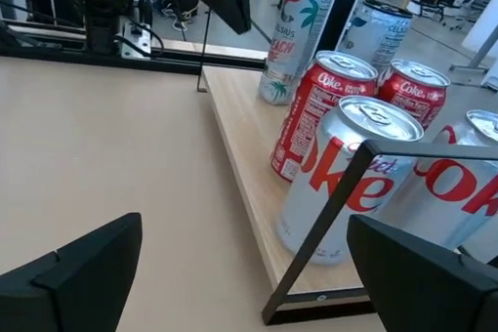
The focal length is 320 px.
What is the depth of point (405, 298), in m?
0.078
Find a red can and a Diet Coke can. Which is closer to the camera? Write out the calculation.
Red can: pixel (340, 75), depth ≈ 25.3 cm
Diet Coke can: pixel (454, 191), depth ≈ 22.8 cm
Comparison: 22.8 < 25.3
Closer to the camera: Diet Coke can
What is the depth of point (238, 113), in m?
0.424
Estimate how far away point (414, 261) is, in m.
0.075
